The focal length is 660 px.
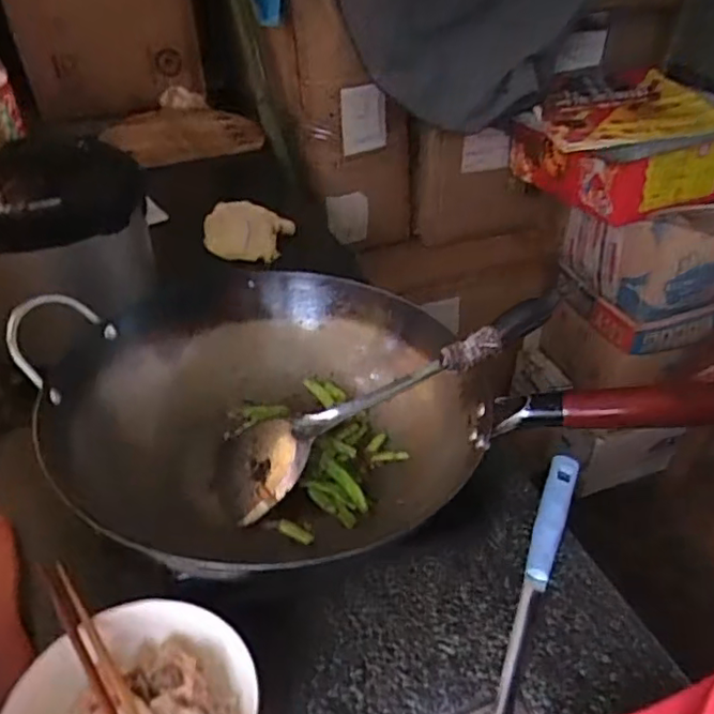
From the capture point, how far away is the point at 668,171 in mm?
1101

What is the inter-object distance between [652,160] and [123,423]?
0.93m

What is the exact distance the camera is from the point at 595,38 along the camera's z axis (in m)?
1.24

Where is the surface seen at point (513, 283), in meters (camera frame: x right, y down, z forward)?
(0.328, -0.153, 1.384)

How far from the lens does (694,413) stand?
0.45 metres

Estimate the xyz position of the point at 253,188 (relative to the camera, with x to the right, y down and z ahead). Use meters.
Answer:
(-0.188, -0.304, 1.233)

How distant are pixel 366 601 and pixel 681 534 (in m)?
1.09

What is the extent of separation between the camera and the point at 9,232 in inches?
24.11

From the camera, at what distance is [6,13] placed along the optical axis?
113.2 centimetres

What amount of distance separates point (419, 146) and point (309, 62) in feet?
0.80

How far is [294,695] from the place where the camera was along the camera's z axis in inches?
18.12

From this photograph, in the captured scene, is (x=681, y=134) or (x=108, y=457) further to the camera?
(x=681, y=134)

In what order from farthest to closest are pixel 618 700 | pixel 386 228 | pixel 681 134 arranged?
pixel 386 228 → pixel 681 134 → pixel 618 700

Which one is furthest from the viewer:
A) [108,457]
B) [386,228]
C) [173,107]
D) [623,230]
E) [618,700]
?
[386,228]

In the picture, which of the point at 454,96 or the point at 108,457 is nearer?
the point at 108,457

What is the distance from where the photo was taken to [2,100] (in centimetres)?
80.0

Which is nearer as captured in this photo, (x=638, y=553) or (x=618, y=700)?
(x=618, y=700)

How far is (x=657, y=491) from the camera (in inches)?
53.73

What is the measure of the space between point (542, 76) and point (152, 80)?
724mm

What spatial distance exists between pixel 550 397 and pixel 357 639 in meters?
0.23

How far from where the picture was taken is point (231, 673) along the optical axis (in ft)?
1.46

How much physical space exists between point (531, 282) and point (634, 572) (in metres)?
0.66

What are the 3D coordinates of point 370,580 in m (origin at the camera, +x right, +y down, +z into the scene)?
(0.012, 0.183, 0.531)
